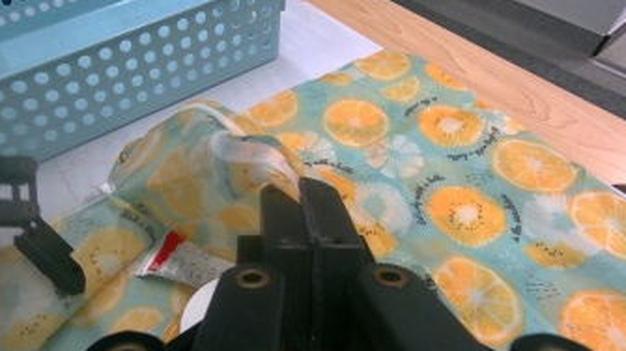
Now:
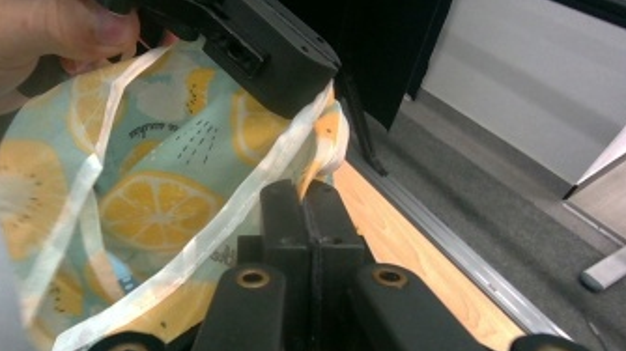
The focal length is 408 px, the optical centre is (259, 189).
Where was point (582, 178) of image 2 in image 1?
[613, 27]
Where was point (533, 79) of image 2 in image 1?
out of view
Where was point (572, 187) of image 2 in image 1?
[603, 39]
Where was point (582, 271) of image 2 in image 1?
hidden
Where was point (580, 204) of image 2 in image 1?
[612, 59]
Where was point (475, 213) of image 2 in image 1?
hidden
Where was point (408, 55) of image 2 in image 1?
out of view
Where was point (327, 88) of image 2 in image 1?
moved
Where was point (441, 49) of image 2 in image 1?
out of view
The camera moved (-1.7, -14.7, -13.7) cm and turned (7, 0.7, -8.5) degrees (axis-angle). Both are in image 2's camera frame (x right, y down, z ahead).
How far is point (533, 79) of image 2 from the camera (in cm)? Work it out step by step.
Match in image 1: out of view, so can't triangulate
Depth ≈ 148.1 cm
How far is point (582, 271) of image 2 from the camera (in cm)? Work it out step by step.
Match in image 1: hidden, so can't triangulate
Depth ≈ 126.9 cm
